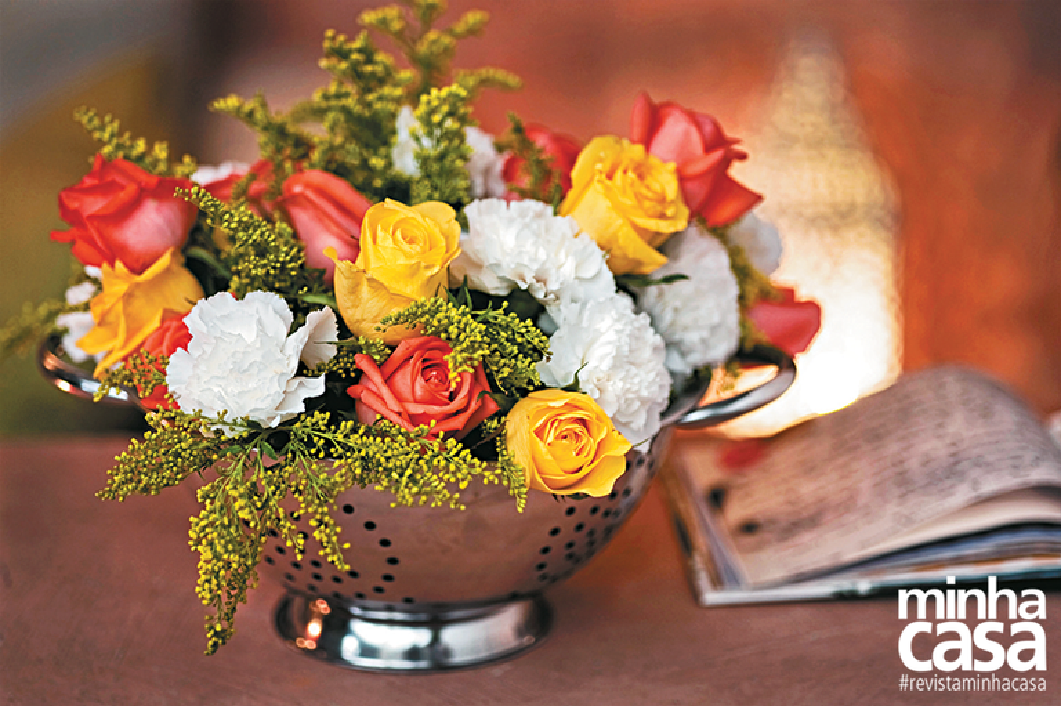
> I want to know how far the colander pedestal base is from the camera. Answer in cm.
57.0
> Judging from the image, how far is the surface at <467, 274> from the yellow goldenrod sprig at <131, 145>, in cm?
16.6
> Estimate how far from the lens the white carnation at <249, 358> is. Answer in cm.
47.1
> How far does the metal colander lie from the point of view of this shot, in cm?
53.0
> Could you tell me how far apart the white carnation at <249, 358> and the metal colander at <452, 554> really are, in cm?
12.0
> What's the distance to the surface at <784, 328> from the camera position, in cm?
64.6
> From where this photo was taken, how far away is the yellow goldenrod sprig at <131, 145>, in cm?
57.0
